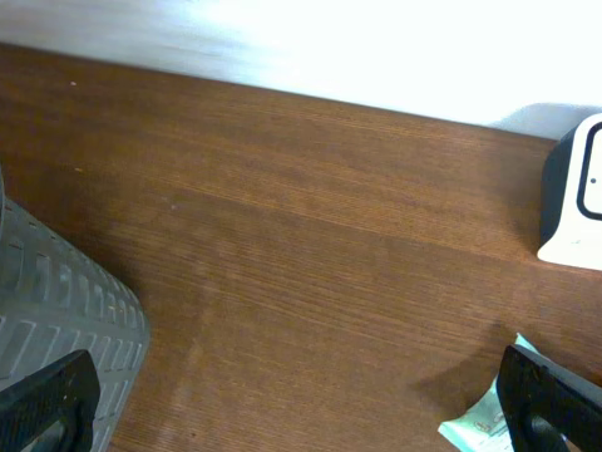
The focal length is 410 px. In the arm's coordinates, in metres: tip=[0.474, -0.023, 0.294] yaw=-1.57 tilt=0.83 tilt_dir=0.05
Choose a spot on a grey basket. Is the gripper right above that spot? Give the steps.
Grey basket: at (11, 301)
Where the gripper would land: (317, 382)
Offset right in the image ≈ -0.138 m
Offset up in the image ≈ 0.031 m
Image right, in the arm's axes = (cos(yaw), sin(yaw)) = (cos(-1.57), sin(-1.57)) = (0.001, -1.000)
Image up, in the arm's axes = (-sin(yaw), cos(yaw)) = (1.000, 0.001)
Move = offset right × image right + offset up × image up = -0.138 × (0.001, -1.000) + 0.031 × (1.000, 0.001) = (0.031, 0.138) m
Target = tip + move = (0.474, -0.023) + (0.031, 0.138) = (0.505, 0.115) m
Length of the move = √(0.031² + 0.138²) = 0.141 m
Lined up (within 0.02 m)? 0.141 ≥ 0.02, so no
